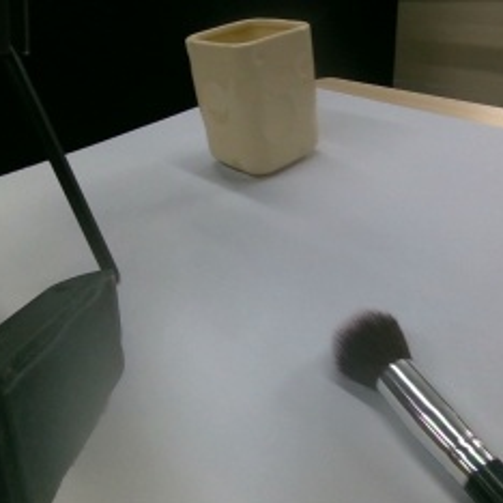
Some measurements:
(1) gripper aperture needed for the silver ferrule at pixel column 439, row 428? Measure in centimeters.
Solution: 1.7 cm
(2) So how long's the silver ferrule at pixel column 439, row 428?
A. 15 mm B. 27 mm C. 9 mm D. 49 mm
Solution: D
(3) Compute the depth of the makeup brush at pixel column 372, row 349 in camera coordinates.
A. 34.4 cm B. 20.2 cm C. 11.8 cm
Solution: B
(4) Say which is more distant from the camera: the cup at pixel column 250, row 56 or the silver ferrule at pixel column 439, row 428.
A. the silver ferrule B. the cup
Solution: B
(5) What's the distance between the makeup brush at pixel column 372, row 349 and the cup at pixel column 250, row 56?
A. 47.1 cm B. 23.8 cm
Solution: B
